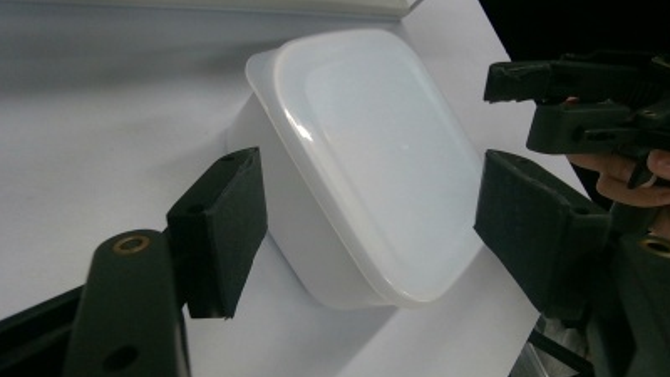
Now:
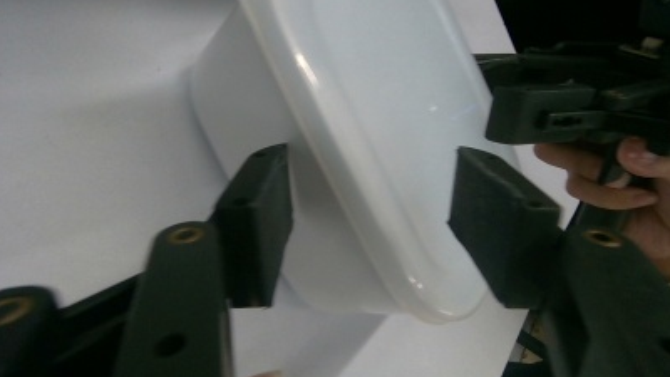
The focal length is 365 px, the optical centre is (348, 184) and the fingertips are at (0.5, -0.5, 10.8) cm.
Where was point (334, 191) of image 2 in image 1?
[323, 211]
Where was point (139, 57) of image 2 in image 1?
[193, 127]
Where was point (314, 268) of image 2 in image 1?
[322, 273]
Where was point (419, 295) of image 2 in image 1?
[392, 287]
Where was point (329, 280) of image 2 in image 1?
[334, 280]
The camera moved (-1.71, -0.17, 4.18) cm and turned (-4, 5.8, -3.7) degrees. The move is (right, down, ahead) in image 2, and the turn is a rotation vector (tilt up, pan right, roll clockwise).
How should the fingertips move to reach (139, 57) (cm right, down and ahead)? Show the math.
Same point in image 1: (193, 127)
Lens distortion: small
With the camera's turn undone = (193, 127) rotated by (4, -5.8, 3.7) degrees = (150, 85)
Disparity in y = 85 - 57 = 28 px
Pixels from centre = 85 - 184 = -99 px
Depth = (focal length * move down - pixels from centre * move ahead) / disparity = (365 * (-0.17) - (-99) * 4.18) / 28 = (-62.05 - (-413.82)) / 28 = 351.77 / 28 = 12.6 cm
Right of the camera = (x - centre x) * depth / focal length = (139 - 348) * 12.6 / 365 = -7.2 cm
Down from the camera = (y - centre y) * depth / focal length = (57 - 184) * 12.6 / 365 = -4.4 cm
From the fingertips = (right, down, depth) - fingertips = (-7.2, -4.4, 12.6) - (0.5, -0.5, 10.8) = (-7.7, -3.9, 1.8) cm
Between the fingers? no
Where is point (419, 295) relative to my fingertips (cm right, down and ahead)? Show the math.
Same point in image 1: (392, 287)
Lens distortion: small
With the camera's turn undone = (392, 287) rotated by (4, -5.8, 3.7) degrees = (349, 261)
Disparity in x = 349 - 419 = -70 px
Pixels from centre = 349 - 348 = 1 px
Depth = (focal length * move right - pixels from centre * move ahead) / disparity = (365 * (-1.71) - 1 * 4.18) / (-70) = (-624.15 - 4.18) / (-70) = -628.33 / (-70) = 9.0 cm
Right of the camera = (x - centre x) * depth / focal length = (419 - 348) * 9.0 / 365 = 1.8 cm
Down from the camera = (y - centre y) * depth / focal length = (295 - 184) * 9.0 / 365 = 2.7 cm
From the fingertips = (right, down, depth) - fingertips = (1.8, 2.7, 9.0) - (0.5, -0.5, 10.8) = (1.3, 3.2, -1.8) cm
Between the fingers? no
